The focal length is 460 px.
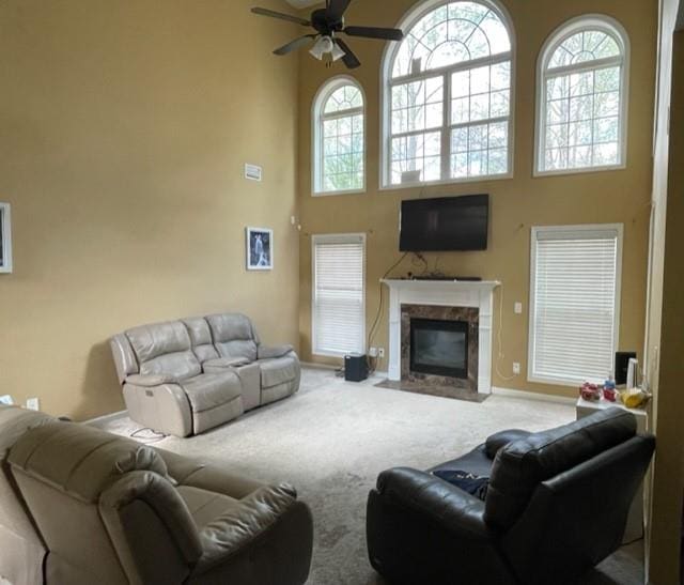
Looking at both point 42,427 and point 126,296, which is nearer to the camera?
point 42,427

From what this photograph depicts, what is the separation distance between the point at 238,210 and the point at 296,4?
337 centimetres

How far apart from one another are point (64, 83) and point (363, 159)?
3839 mm

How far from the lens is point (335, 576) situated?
7.79ft

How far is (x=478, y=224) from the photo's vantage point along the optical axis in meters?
5.87

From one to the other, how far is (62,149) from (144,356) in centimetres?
212

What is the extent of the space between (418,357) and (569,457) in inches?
186

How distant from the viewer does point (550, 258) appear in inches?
217

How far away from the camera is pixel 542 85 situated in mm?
5508

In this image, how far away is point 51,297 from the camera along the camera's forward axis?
4.29 m

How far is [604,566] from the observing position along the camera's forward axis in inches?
96.5

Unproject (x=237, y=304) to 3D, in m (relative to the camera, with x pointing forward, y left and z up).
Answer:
(6.36, 1.43, -0.16)

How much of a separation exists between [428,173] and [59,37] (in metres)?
4.39

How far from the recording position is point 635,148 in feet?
16.4

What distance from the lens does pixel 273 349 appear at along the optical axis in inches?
229

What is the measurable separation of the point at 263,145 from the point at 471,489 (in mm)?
5619

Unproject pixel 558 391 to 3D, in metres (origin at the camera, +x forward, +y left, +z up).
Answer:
(5.49, -2.56, -1.18)

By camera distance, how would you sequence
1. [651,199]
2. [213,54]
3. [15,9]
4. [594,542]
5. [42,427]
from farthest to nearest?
[213,54] → [651,199] → [15,9] → [594,542] → [42,427]

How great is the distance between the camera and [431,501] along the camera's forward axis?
201cm

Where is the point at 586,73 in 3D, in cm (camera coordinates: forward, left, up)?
(533, -281, 252)

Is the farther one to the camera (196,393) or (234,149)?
(234,149)

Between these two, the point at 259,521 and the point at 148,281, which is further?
the point at 148,281

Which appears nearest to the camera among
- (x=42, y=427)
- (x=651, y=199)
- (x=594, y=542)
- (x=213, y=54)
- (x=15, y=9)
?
(x=42, y=427)
